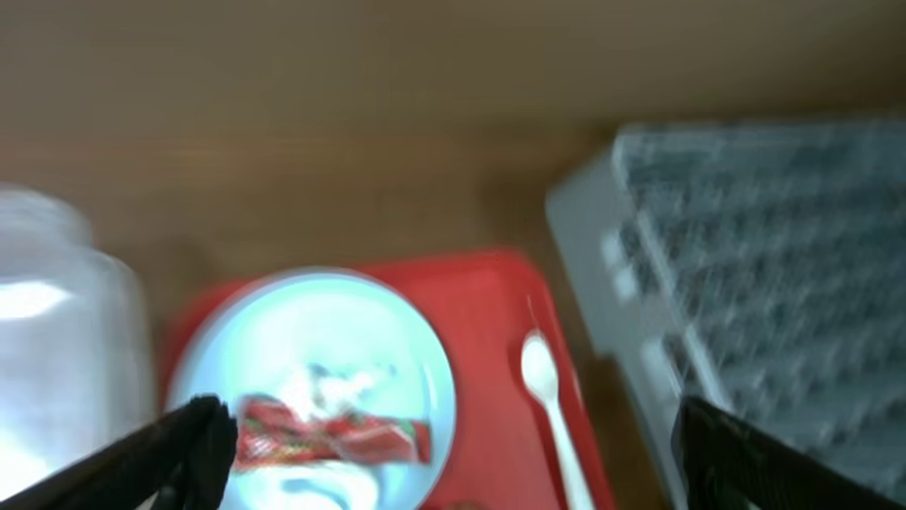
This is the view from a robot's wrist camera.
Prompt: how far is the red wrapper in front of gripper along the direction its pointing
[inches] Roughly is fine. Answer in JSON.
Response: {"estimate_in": 7}

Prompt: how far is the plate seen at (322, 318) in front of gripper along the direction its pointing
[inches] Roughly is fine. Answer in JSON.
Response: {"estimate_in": 9}

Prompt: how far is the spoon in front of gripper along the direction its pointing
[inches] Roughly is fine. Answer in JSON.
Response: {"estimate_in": 10}

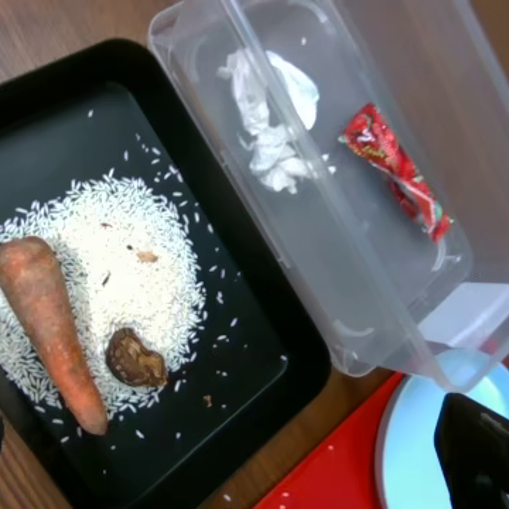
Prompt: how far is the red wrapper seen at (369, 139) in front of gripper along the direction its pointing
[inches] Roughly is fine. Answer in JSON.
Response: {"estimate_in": 12}

